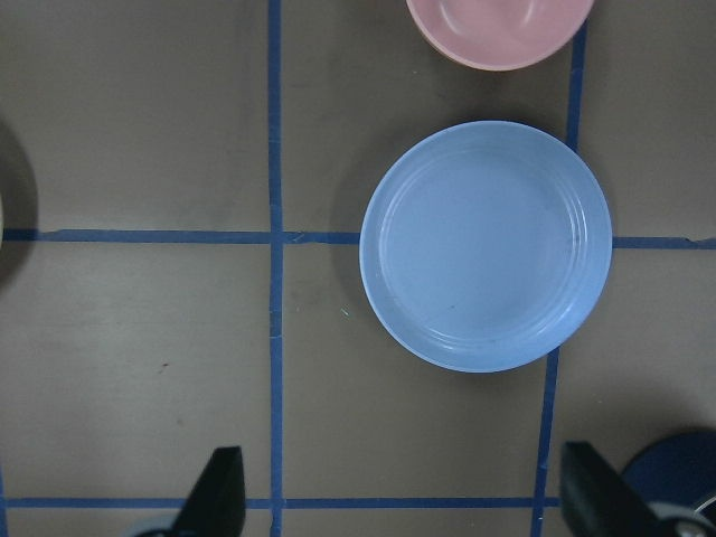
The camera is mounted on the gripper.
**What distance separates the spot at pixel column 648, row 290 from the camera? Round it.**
~45 cm

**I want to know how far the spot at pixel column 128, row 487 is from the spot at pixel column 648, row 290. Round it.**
~49 cm

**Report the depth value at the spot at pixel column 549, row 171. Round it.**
~41 cm

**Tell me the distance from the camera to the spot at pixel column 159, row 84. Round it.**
~41 cm

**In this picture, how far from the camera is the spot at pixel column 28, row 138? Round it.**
~41 cm

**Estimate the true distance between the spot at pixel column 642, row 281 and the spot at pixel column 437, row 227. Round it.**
~19 cm

